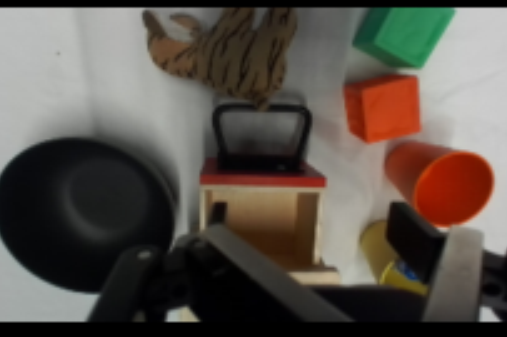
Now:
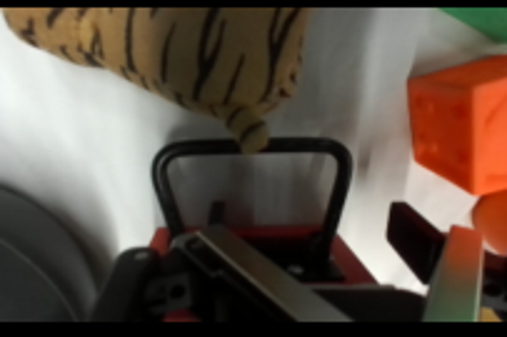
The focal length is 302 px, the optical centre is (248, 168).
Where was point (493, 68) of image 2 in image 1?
[378, 80]
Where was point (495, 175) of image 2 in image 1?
[378, 133]
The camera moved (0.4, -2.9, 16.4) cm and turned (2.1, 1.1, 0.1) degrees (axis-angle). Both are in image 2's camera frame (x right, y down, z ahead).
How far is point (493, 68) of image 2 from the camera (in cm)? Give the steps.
In image 1: (378, 80)
Lens distortion: small
Without the rotation = (378, 80) rotated by (-2.1, -1.1, -0.1) degrees = (370, 92)
Shift in x = 370 - 493 = -123 px
Pixels from centre = 370 - 248 = 122 px
Depth = (focal length * move right - pixels from centre * move ahead) / shift = (302 * 0.4 - 122 * 16.4) / (-123) = (120.8 - 2000.8) / (-123) = -1880 / (-123) = 15.3 cm
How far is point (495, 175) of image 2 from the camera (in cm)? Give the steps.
In image 1: (378, 133)
Lens distortion: small
Without the rotation = (378, 133) rotated by (-2.1, -1.1, -0.1) degrees = (371, 144)
Shift in x = 371 - 495 = -124 px
Pixels from centre = 371 - 248 = 123 px
Depth = (focal length * move right - pixels from centre * move ahead) / shift = (302 * 0.4 - 123 * 16.4) / (-124) = (120.8 - 2017.2) / (-124) = -1896.4 / (-124) = 15.3 cm
